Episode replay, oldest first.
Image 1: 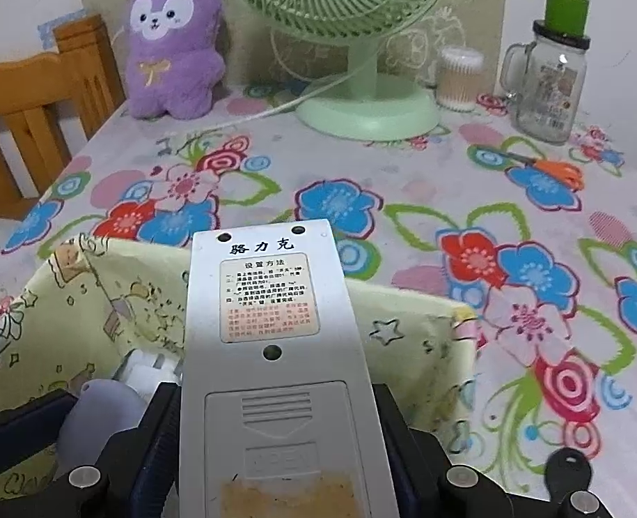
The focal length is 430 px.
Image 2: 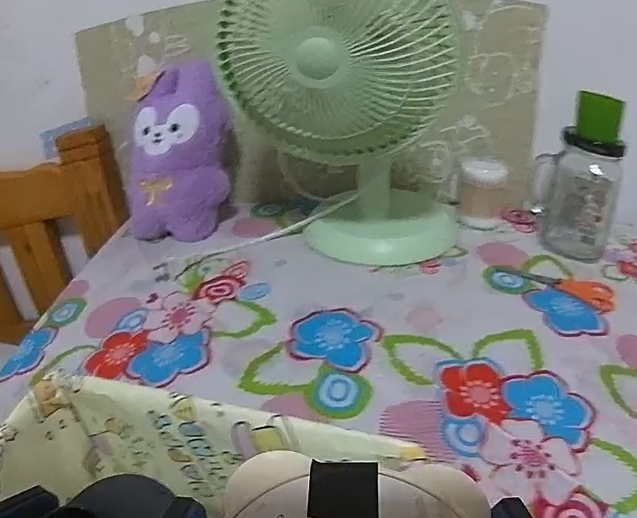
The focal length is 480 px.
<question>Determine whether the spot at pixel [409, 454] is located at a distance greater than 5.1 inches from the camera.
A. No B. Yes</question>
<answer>B</answer>
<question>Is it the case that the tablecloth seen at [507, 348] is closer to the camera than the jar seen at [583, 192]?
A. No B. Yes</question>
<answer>B</answer>
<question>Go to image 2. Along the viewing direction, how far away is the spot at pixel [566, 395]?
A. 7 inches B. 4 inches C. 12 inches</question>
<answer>C</answer>
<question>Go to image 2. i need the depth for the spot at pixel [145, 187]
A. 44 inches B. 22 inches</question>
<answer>B</answer>
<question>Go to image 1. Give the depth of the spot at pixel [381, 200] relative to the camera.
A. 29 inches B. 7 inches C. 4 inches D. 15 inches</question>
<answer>D</answer>
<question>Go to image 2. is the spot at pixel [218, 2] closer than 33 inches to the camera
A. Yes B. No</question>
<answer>A</answer>
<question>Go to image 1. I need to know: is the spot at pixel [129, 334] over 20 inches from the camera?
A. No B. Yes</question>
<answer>A</answer>
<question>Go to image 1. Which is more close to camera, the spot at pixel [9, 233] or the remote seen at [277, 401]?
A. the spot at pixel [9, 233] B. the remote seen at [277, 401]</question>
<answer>B</answer>
